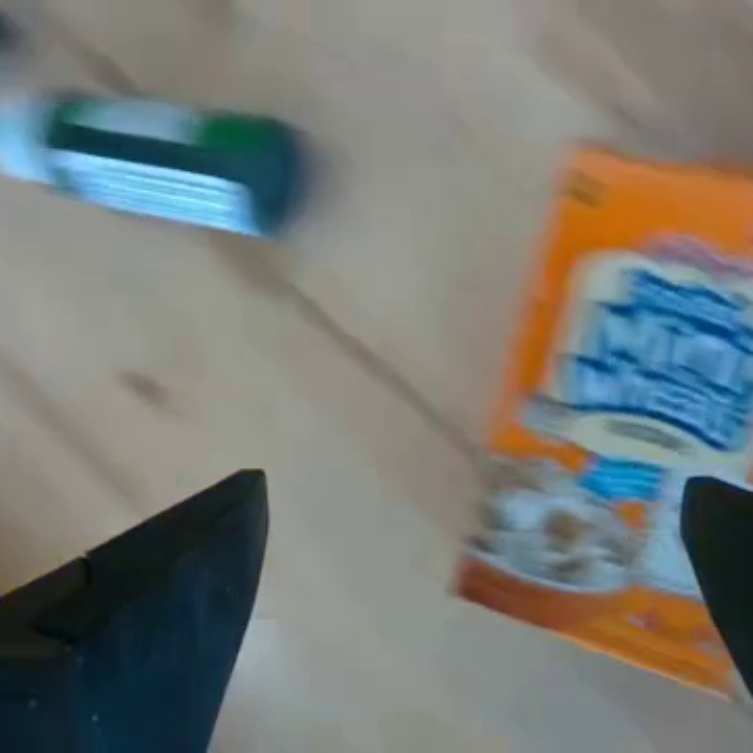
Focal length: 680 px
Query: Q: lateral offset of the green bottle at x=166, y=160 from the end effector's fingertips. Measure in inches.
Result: Left by 3.3 in
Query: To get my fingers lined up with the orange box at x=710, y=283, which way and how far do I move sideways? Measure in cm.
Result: Right by 5.6 cm
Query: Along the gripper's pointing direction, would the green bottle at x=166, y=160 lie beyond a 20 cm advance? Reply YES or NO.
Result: NO
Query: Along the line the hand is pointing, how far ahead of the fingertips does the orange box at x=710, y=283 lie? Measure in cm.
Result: 5.4 cm
